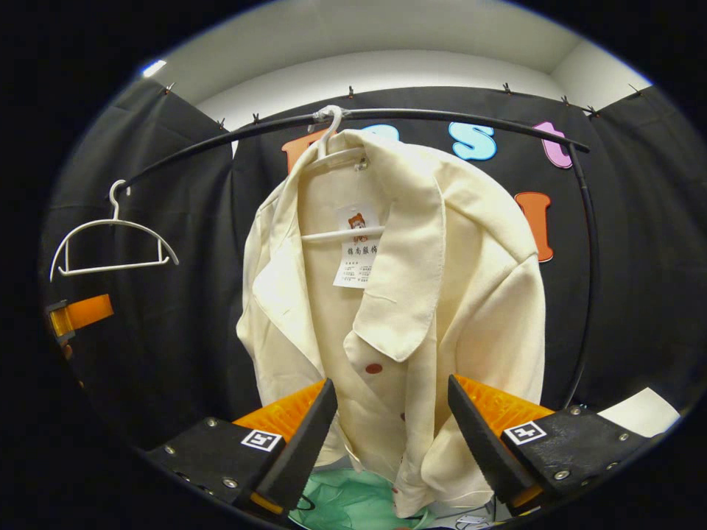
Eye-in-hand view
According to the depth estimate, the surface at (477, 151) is 74.6cm from the camera.
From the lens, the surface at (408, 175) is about 15.0cm away.
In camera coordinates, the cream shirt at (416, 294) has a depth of 15.0cm.
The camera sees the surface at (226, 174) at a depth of 102.6cm.
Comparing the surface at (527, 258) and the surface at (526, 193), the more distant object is the surface at (526, 193).
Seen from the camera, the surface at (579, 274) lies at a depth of 62.0cm.
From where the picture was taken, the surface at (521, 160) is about 68.1cm away.
